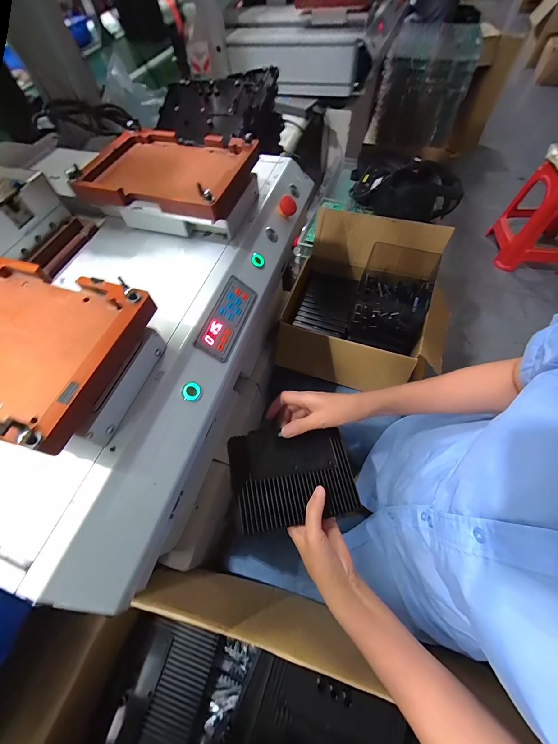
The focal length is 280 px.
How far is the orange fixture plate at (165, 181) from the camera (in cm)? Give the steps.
Endpoints: (86, 165), (247, 185)
Physical span ~ 22.8 cm
Apparent span = sqrt((247 - 86)**2 + (185 - 165)**2) = 162 px
Depth = focal length * physical span / apparent span = 280 * 22.8 / 162 = 39.4 cm
